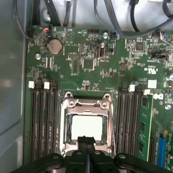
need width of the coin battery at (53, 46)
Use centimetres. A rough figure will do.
About 2 centimetres.
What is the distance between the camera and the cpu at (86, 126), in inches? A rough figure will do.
8 inches from the camera.
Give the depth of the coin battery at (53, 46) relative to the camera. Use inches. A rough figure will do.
It's 8 inches away.
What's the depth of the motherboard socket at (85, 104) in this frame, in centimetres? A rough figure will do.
The depth is 20 centimetres.
